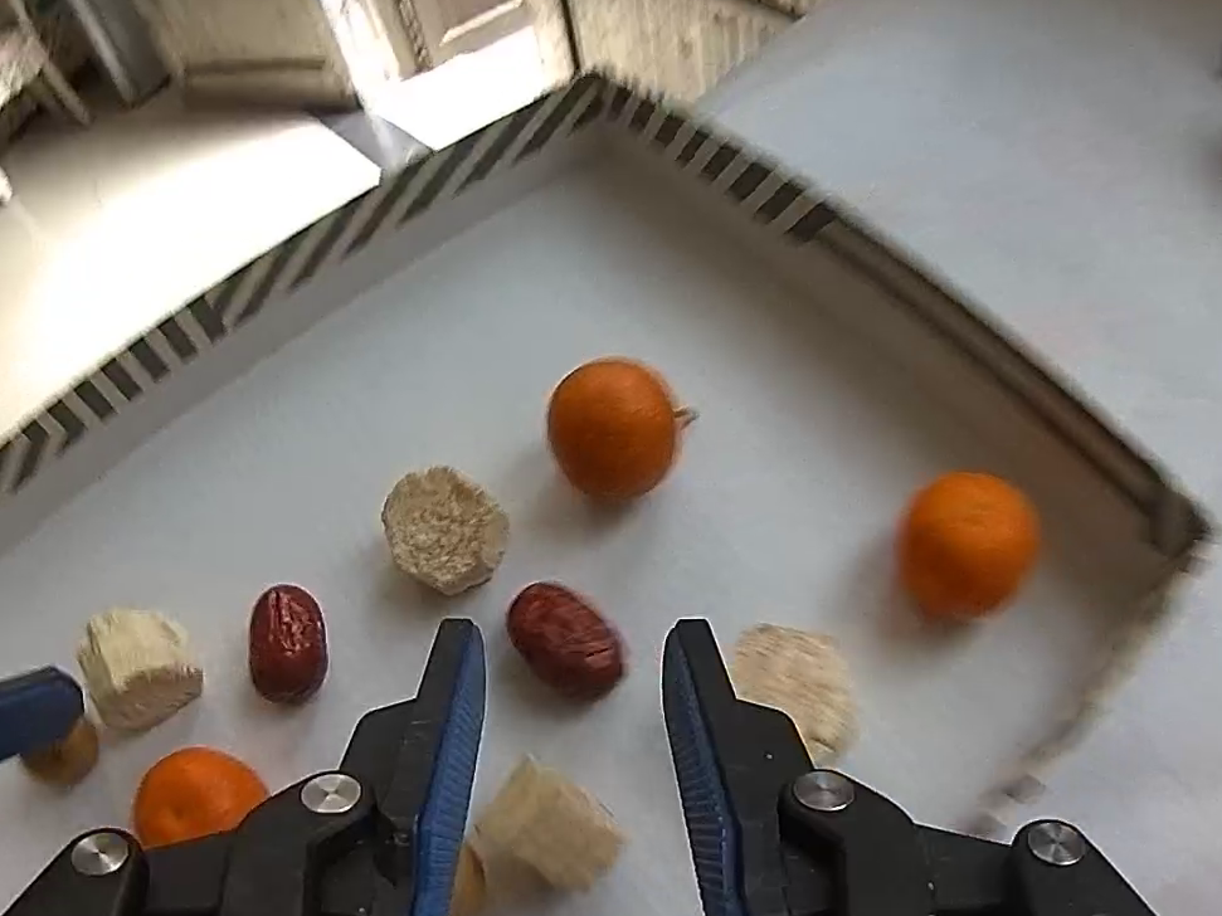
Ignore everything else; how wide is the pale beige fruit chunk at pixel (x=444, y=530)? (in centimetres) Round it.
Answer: 3 cm
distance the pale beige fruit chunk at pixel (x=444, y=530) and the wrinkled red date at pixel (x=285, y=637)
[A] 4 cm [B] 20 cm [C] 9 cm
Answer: A
